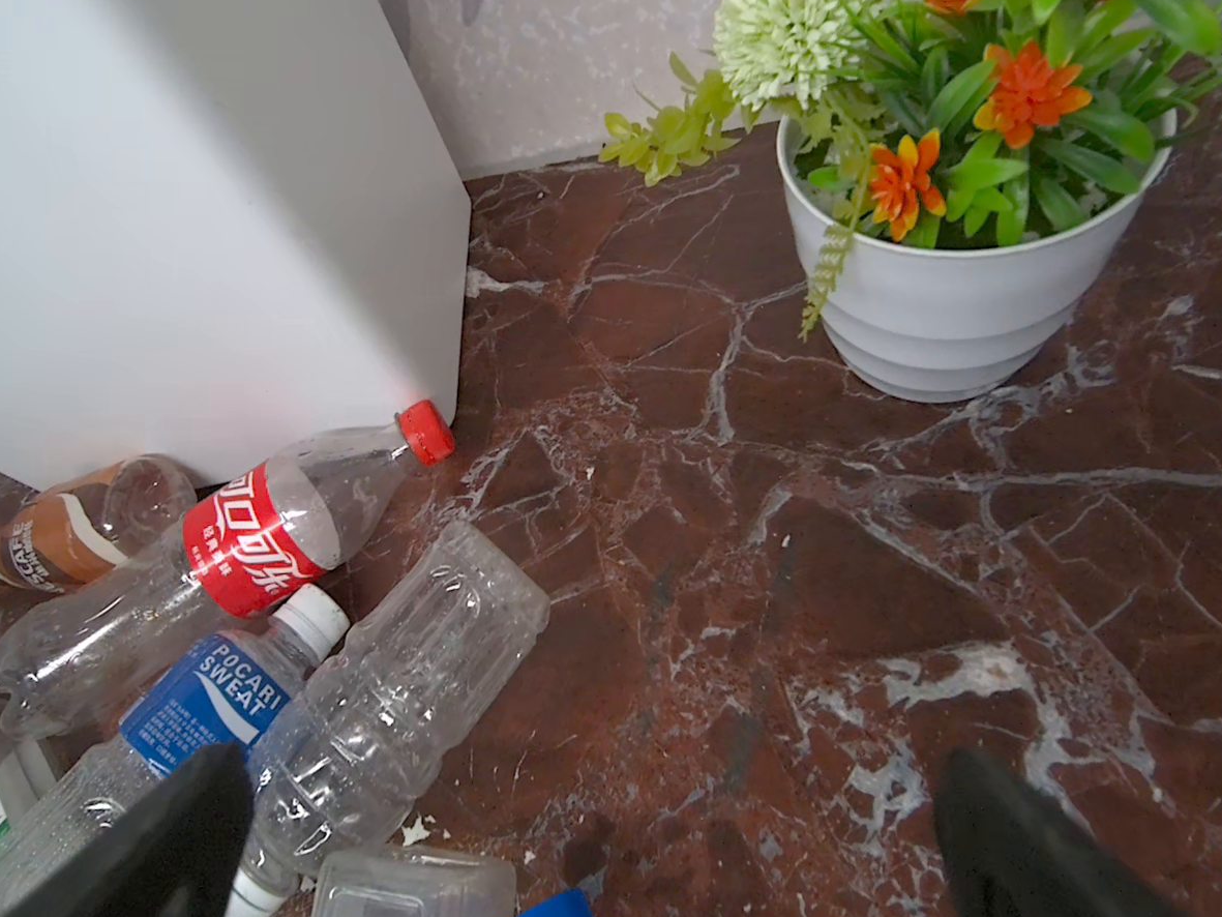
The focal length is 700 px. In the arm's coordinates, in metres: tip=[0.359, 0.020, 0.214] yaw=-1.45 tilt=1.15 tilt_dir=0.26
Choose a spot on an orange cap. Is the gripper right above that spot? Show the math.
Orange cap: at (425, 431)
Going straight down, the gripper lands at: (748, 891)
Error right in the picture ≈ -0.128 m
Error up in the picture ≈ 0.181 m
Picture right, in the arm's axes = (cos(yaw), sin(yaw)) = (cos(-1.45), sin(-1.45)) = (0.121, -0.993)
Picture up, in the arm's axes = (-sin(yaw), cos(yaw)) = (0.993, 0.121)
Move = error right × picture right + error up × picture up = -0.128 × (0.121, -0.993) + 0.181 × (0.993, 0.121) = (0.164, 0.149) m
New position = tip + move = (0.359, 0.020) + (0.164, 0.149) = (0.523, 0.169) m
Distance to move = √(0.164² + 0.149²) = 0.222 m
Lined up (within 0.02 m)? 0.222 ≥ 0.02, so no
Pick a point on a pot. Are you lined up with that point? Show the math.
Pot: at (935, 323)
Going straight down, the gripper lands at: (748, 891)
Error right in the picture ≈ 0.102 m
Error up in the picture ≈ 0.155 m
Picture right, in the arm's axes = (cos(yaw), sin(yaw)) = (cos(-1.45), sin(-1.45)) = (0.121, -0.993)
Picture up, in the arm's axes = (-sin(yaw), cos(yaw)) = (0.993, 0.121)
Move = error right × picture right + error up × picture up = 0.102 × (0.121, -0.993) + 0.155 × (0.993, 0.121) = (0.166, -0.083) m
New position = tip + move = (0.359, 0.020) + (0.166, -0.083) = (0.525, -0.063) m
Distance to move = √(0.166² + (-0.083)²) = 0.186 m
Lined up (within 0.02 m)? 0.186 ≥ 0.02, so no
